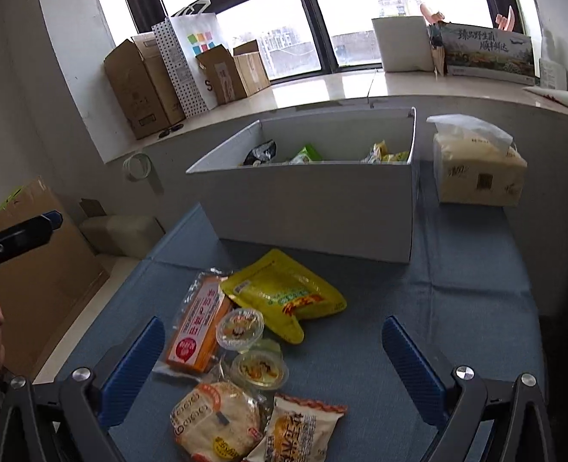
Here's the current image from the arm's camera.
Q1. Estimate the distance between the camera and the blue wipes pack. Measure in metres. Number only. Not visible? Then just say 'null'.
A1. null

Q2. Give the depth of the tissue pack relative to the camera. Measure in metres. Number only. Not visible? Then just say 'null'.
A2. 0.269

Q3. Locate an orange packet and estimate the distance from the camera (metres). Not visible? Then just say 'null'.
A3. (198,323), 0.262 meters

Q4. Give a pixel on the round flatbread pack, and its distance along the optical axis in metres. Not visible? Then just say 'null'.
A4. (216,421), 0.165 meters

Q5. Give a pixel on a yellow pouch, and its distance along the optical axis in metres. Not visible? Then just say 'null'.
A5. (282,289), 0.266 meters

